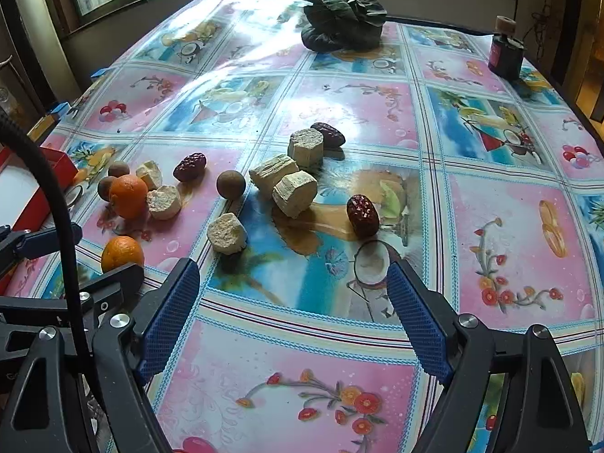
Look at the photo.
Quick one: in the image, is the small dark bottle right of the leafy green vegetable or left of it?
right
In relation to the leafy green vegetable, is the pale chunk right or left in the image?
left
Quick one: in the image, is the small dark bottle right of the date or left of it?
right
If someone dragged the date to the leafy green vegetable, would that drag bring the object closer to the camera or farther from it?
farther
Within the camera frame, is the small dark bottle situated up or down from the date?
up
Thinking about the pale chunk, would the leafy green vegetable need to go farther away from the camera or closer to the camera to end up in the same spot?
closer
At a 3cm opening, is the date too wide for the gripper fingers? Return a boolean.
false
